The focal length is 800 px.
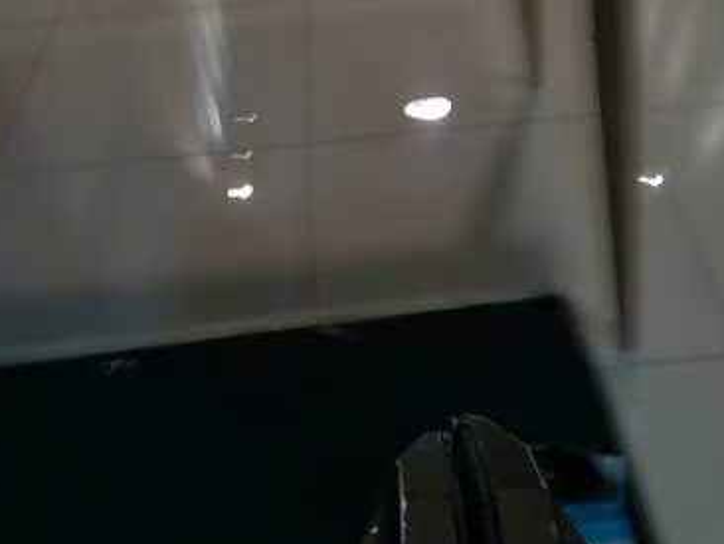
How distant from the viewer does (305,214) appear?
1.254 m

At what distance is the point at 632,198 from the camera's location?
0.888m

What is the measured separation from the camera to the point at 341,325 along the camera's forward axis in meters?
1.071

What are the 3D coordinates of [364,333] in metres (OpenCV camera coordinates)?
(0.004, 0.080, 1.056)

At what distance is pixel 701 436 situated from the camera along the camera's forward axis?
0.902m

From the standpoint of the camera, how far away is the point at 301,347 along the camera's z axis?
1.049 metres

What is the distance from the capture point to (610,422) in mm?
921

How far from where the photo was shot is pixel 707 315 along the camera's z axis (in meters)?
1.027

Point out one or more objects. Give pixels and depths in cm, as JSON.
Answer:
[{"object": "wrapper", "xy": [604, 527], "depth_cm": 81.7}]

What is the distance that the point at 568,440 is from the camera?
0.907 meters
